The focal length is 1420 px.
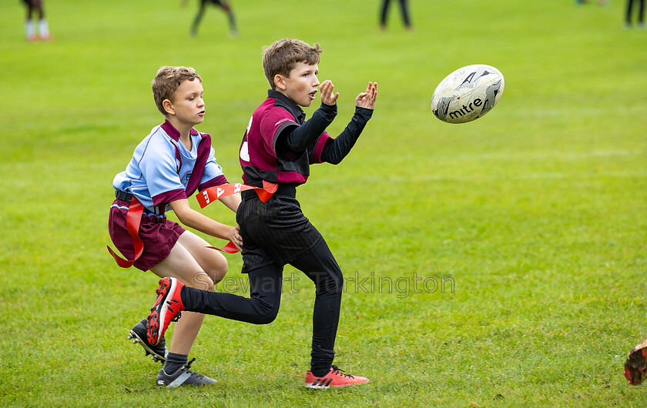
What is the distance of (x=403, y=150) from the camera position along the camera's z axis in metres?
24.2

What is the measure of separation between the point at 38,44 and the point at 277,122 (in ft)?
136

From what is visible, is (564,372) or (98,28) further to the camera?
(98,28)

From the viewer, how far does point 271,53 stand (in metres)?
8.07

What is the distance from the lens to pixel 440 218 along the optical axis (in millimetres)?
16312

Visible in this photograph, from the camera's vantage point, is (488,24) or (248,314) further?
(488,24)

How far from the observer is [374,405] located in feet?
25.4

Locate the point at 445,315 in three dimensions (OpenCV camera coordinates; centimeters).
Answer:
(92, 84, 1065)

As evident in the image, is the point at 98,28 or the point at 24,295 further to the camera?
the point at 98,28

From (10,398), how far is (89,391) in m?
0.46

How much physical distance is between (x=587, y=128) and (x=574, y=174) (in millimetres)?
6216

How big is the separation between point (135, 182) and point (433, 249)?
6.17 m

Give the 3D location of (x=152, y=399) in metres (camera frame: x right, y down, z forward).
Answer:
(-0.97, 1.11, 8.06)

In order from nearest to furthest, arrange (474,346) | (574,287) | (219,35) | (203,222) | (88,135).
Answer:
(203,222), (474,346), (574,287), (88,135), (219,35)

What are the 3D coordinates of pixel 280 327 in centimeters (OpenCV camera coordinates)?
(-32, 92, 1055)

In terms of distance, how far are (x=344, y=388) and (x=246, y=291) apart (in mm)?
4236

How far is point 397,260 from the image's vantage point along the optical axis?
13.6 metres

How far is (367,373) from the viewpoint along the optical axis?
345 inches

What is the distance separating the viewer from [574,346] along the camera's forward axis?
9.14m

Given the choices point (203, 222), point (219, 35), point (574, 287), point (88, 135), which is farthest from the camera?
point (219, 35)

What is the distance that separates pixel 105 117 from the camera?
30844 mm

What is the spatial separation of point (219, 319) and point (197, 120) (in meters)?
3.06

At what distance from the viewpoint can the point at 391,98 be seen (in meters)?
33.9
